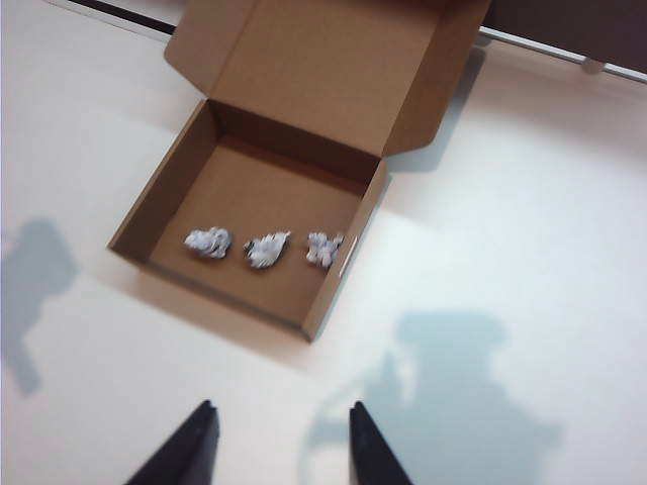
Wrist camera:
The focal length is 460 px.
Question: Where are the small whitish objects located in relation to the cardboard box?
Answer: The small whitish objects are inside the open cardboard box.

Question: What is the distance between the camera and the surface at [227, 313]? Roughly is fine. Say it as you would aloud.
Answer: Forty-six centimetres.

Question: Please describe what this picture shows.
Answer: The picture shows an open brown cardboard box holding three small whitish, crumpled-looking objects on a white surface, with dark gripper fingers at the bottom edge and shadows cast nearby.

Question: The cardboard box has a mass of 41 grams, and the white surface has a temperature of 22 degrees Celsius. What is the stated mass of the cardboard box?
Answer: The stated mass of the cardboard box is 41 grams.

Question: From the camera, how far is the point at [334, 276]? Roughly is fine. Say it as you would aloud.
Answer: Forty centimetres.

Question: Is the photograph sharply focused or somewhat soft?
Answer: The photograph is somewhat soft, with little fine detail visible.

